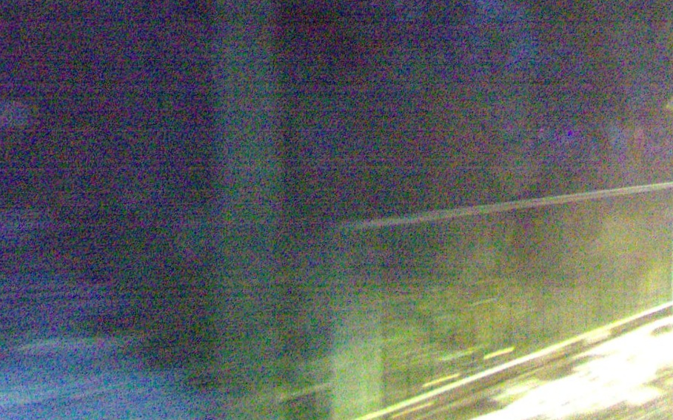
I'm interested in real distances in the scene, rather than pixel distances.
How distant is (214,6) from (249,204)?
16.0ft

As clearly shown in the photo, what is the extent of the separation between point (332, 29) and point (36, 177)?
3.98 metres

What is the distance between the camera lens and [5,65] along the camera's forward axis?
34.8 feet

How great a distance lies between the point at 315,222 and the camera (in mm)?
6410

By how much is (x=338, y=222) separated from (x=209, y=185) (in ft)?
14.9

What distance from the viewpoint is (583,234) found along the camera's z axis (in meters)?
8.41

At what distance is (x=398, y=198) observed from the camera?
4008 millimetres

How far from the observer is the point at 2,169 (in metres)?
9.04

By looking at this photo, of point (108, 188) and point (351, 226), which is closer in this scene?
point (108, 188)

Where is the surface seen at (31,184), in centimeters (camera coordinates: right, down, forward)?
(-355, -32, 920)

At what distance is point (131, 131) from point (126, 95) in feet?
1.21

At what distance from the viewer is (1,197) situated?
9.06 meters

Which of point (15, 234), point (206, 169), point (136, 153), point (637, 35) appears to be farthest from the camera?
point (637, 35)

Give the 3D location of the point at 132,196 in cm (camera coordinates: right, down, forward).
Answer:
(-114, -9, 439)

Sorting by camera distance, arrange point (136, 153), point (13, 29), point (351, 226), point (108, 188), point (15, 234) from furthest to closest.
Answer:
point (13, 29) > point (351, 226) > point (15, 234) > point (136, 153) > point (108, 188)

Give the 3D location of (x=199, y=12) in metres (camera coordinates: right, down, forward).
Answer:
(-1.49, -2.09, 8.12)

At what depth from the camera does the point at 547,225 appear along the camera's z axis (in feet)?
30.2

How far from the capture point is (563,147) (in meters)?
8.80

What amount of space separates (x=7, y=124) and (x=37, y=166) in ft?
1.86

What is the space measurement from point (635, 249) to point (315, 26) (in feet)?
53.9

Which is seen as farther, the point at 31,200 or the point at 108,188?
the point at 31,200

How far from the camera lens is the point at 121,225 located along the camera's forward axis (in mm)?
4694
